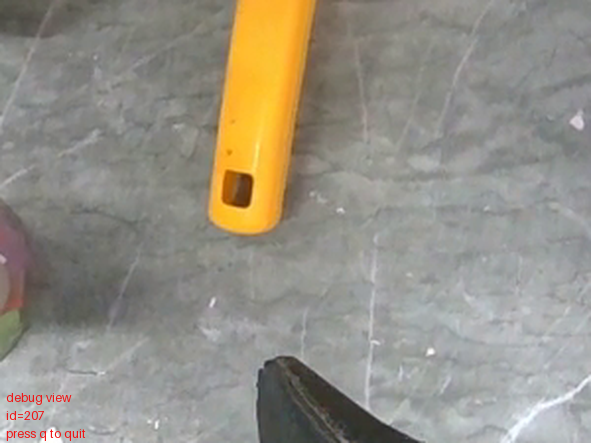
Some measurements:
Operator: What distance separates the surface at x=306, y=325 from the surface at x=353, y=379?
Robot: 1.0 inches
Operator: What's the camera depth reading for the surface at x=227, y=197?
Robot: 11.5 inches
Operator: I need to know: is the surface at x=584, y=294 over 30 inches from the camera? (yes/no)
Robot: no
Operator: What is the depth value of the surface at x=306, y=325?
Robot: 12.1 inches
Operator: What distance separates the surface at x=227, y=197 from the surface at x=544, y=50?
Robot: 4.4 inches
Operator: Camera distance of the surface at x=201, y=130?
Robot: 12.4 inches
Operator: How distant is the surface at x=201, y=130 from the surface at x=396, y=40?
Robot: 2.9 inches
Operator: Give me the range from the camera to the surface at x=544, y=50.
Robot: 11.8 inches
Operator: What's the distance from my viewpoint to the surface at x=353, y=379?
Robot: 12.0 inches
